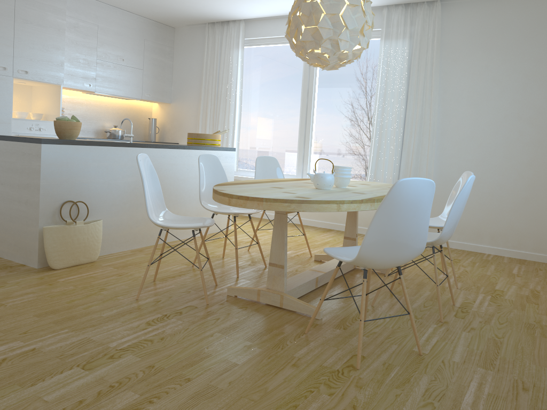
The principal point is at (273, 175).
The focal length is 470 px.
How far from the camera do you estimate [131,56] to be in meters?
6.56

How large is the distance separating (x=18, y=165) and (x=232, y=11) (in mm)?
3574

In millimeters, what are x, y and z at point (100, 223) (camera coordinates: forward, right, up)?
(3754, -1372, -387)

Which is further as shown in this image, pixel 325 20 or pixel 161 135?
pixel 161 135

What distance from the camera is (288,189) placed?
3.05m

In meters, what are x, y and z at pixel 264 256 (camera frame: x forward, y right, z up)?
(4.28, -0.08, -0.74)

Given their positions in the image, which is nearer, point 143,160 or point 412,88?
point 143,160

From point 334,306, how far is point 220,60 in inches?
179

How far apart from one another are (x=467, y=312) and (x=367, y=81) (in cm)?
339

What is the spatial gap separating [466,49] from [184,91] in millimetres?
3997

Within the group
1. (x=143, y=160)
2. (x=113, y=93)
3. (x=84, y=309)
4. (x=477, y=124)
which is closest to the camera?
(x=84, y=309)

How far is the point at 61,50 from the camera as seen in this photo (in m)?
5.42

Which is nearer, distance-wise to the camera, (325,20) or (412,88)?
(325,20)

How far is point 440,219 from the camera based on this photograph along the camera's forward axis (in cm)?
395

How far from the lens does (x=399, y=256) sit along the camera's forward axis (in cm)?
228

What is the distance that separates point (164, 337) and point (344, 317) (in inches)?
42.7

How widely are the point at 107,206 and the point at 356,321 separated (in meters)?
2.27

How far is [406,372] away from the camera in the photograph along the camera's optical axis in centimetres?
218

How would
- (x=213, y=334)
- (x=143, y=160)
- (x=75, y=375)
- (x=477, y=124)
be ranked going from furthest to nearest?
1. (x=477, y=124)
2. (x=143, y=160)
3. (x=213, y=334)
4. (x=75, y=375)

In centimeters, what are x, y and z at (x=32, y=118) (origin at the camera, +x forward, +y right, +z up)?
(553, -281, 67)

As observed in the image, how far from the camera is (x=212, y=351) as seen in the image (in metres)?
2.28

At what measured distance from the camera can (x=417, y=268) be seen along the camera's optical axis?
4.18 meters

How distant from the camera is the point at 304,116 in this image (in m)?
6.20
